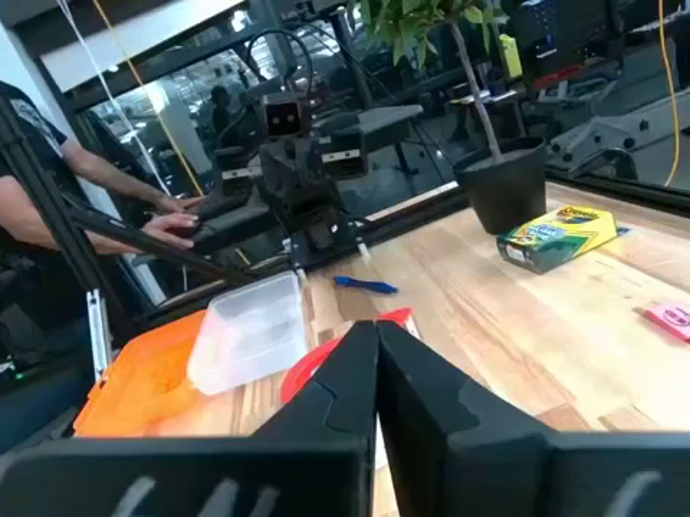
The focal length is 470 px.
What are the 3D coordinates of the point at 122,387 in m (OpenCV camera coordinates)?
(-0.271, 0.157, 0.561)

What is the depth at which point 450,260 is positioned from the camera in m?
0.613

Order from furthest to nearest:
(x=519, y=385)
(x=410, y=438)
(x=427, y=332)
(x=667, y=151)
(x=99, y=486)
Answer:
1. (x=667, y=151)
2. (x=427, y=332)
3. (x=519, y=385)
4. (x=410, y=438)
5. (x=99, y=486)

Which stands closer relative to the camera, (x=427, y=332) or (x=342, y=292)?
(x=427, y=332)

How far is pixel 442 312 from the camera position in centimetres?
50.3

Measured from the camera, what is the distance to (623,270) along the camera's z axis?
1.471 feet

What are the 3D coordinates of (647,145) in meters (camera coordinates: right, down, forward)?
(2.151, -0.803, 3.344)

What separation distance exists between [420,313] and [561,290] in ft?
0.471

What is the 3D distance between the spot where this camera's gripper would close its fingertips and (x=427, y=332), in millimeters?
379

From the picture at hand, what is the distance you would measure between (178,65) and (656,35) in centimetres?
318.1

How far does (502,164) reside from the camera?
56.4 cm

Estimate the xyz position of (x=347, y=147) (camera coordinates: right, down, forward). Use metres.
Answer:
(0.003, -0.141, 0.591)

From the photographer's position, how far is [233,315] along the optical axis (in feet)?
2.223

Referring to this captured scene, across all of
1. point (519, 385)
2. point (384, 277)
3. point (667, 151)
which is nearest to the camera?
point (519, 385)

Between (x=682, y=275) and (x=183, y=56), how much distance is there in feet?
12.948

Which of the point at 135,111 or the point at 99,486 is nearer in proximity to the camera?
the point at 99,486

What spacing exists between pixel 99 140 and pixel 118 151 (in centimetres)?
17.5

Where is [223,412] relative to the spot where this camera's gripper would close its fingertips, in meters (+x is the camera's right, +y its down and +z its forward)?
(-0.131, 0.138, 0.360)

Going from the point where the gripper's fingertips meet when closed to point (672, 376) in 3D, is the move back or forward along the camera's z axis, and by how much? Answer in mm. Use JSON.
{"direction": "forward", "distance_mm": 205}

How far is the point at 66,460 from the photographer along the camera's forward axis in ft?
0.112

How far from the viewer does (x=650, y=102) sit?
355.0 cm

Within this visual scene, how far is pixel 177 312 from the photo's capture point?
2.587ft

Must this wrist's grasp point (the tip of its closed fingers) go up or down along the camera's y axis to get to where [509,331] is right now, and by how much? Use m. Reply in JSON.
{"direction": "down", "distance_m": 0.048}

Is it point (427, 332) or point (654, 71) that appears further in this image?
point (654, 71)

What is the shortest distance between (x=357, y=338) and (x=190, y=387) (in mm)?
483

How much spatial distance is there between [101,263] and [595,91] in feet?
12.461

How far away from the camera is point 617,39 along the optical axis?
7.565ft
